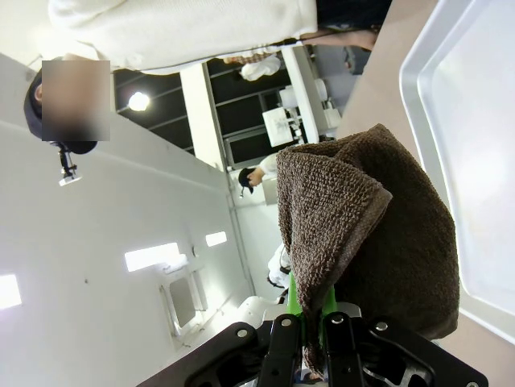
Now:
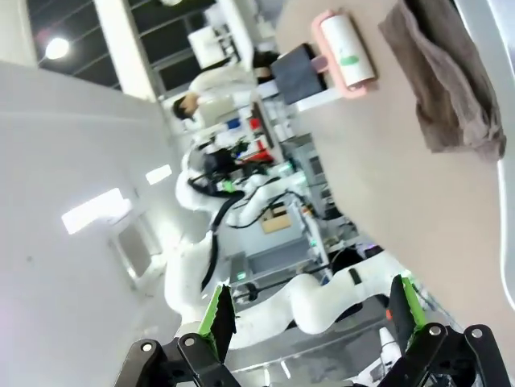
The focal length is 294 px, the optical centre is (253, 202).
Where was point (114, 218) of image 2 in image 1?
[170, 268]
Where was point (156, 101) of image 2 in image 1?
[224, 171]
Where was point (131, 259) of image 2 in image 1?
[176, 308]
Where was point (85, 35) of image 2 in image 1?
[166, 93]
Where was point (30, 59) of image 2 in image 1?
[111, 104]
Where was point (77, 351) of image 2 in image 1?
[109, 372]
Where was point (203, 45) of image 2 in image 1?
[275, 124]
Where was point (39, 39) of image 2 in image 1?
[122, 88]
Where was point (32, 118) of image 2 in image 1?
[113, 161]
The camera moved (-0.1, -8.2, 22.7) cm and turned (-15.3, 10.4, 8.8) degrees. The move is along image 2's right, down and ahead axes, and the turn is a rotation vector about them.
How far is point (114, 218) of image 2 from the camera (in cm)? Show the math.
In image 1: (170, 268)
Lens distortion: too large to triangulate
Estimated depth: about 280.8 cm
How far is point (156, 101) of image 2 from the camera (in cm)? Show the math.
In image 1: (224, 171)
Lens distortion: too large to triangulate
Estimated depth: about 526.0 cm
